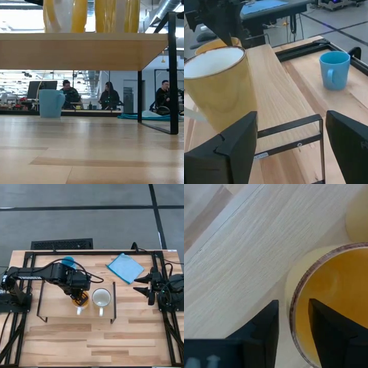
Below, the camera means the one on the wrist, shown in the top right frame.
(1) How far does the blue mug at (335, 69) sit to either side of the jaws, in centimeters? Digits only. Count right as positive.
Solution: 16.0
(2) I need the approach-axis distance from the fingertips to the blue mug at (335, 69). (Unit: centimeters) Digits only.
Solution: 39.3
